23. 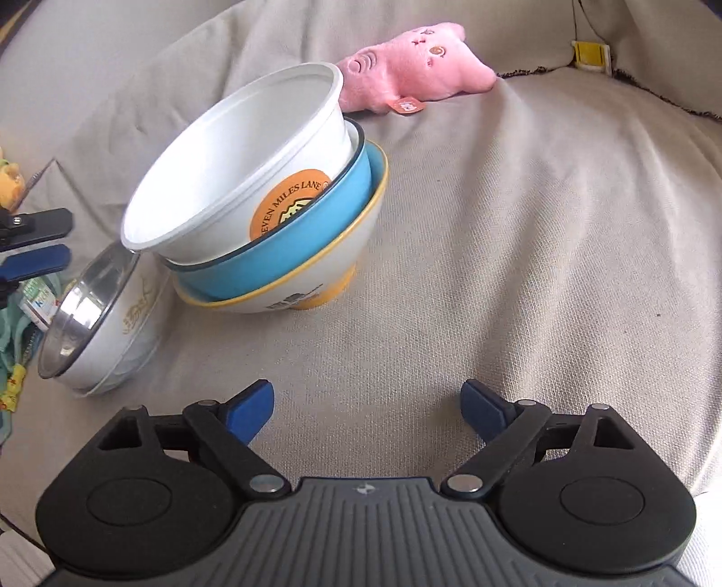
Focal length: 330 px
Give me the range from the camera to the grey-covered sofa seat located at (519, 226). 0.199 m
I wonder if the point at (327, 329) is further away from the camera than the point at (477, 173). Nope
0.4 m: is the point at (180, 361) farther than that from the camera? Nope
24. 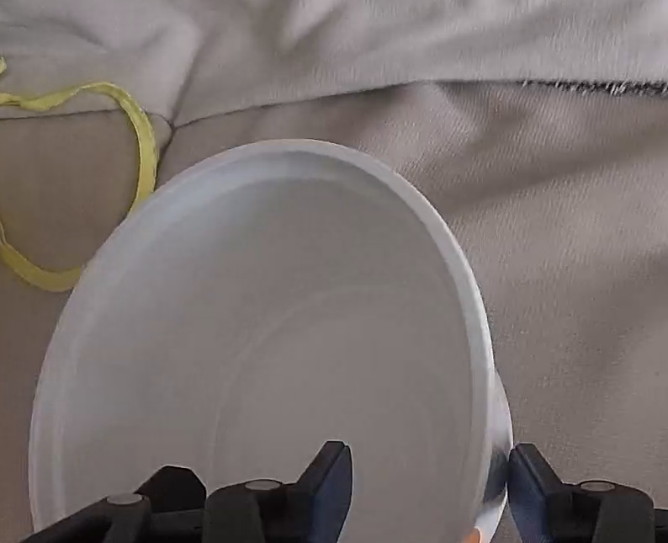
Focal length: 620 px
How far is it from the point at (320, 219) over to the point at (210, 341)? 0.049 m
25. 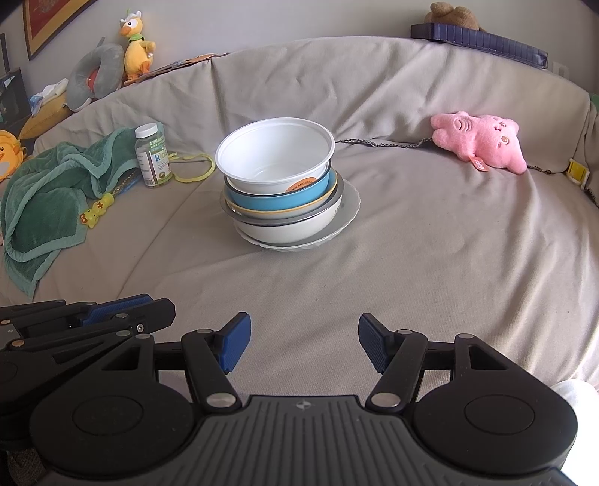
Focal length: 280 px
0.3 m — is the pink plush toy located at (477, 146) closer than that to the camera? Nope
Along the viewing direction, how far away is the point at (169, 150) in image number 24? 0.364 m
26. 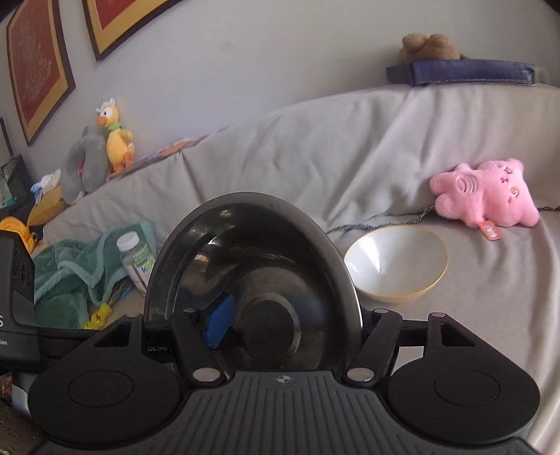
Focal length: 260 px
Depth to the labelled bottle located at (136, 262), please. 0.541 m
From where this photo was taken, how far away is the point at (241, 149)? 0.559 m
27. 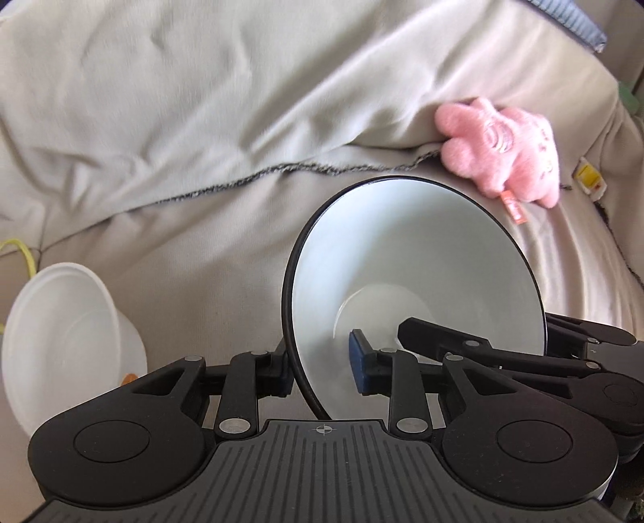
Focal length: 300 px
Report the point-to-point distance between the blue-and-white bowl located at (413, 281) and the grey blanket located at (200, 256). 0.194 m
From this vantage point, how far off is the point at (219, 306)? 0.249 m
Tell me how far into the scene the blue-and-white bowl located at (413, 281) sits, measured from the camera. 0.176 m
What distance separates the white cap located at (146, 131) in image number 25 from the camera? 0.542 m
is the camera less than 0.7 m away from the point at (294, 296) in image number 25 Yep
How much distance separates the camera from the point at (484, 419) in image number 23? 0.104 m
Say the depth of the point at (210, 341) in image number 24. 0.175 m
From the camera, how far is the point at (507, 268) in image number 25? 0.311 m
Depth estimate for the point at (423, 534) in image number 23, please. 0.044 m
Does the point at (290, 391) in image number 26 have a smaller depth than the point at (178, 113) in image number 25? Yep
